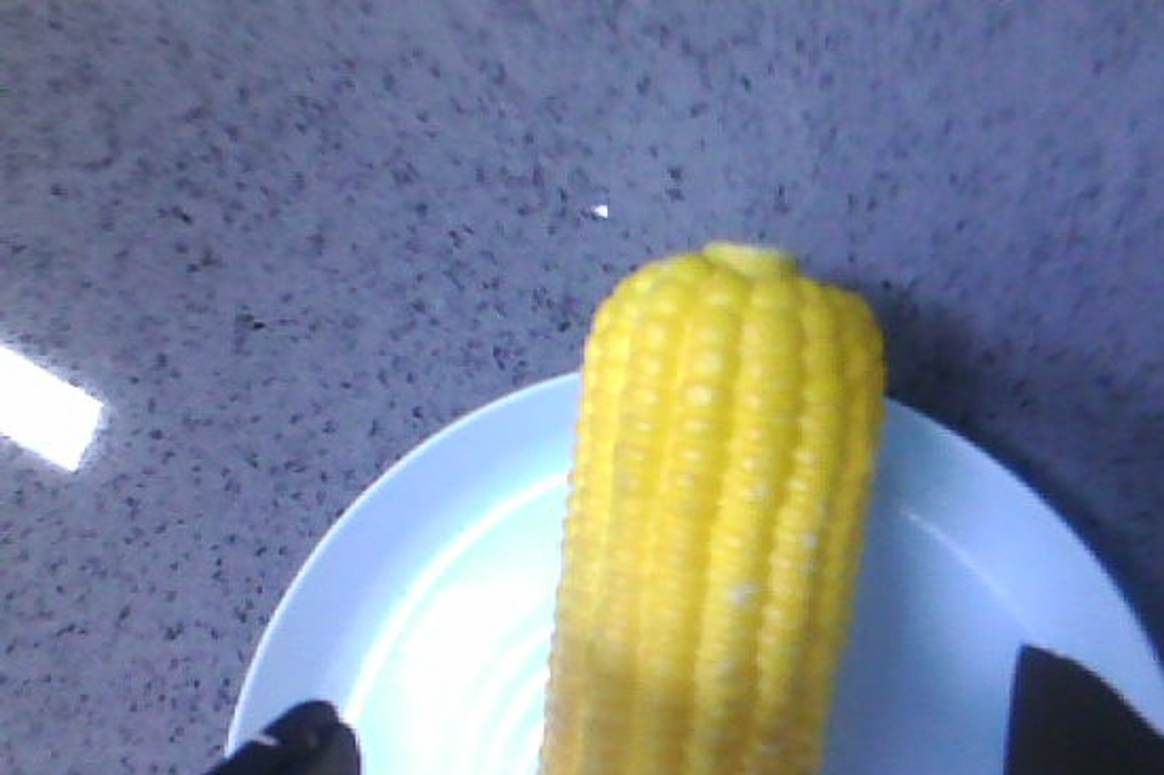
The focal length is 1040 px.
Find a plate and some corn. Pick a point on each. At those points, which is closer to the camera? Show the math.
Plate: at (411, 623), depth ~ 21.8 cm
Corn: at (731, 411), depth ~ 14.7 cm
Comparison: 14.7 < 21.8
Closer to the camera: corn
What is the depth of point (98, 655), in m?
0.241
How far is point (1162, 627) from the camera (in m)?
0.193
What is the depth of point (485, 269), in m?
0.231
